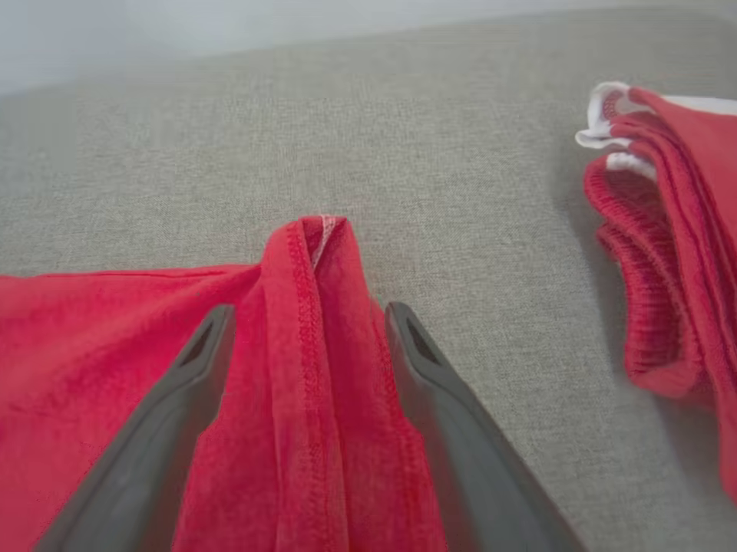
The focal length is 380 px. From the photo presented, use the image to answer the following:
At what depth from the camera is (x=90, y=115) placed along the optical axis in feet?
0.729

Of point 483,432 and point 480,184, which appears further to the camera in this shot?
point 480,184

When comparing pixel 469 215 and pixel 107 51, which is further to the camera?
pixel 107 51

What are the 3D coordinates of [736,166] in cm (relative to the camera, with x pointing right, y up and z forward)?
(12.4, 3.7, 13.8)

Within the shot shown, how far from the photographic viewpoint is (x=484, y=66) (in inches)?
9.72

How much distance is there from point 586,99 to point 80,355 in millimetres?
284

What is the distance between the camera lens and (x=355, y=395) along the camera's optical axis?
127 mm

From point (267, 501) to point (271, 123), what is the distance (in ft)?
0.620

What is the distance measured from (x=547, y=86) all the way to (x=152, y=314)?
0.245 metres

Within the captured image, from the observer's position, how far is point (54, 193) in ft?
0.596

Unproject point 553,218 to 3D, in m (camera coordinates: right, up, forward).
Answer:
(0.081, 0.025, 0.178)

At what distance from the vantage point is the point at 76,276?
153 mm

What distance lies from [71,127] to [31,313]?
13.4cm

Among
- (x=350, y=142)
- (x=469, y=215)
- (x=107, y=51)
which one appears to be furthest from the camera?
(x=107, y=51)

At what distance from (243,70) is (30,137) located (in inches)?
5.51

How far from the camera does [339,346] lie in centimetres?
13.6

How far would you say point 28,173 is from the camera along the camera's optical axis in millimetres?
190

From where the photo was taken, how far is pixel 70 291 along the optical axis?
150 millimetres

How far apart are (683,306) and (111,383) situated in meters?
0.200

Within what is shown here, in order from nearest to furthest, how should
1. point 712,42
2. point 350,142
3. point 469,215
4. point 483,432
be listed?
1. point 483,432
2. point 469,215
3. point 350,142
4. point 712,42

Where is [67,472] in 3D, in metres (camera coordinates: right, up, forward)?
(-0.109, -0.071, 0.117)

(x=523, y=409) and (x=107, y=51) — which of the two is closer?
(x=523, y=409)

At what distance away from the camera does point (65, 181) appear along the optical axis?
0.611ft
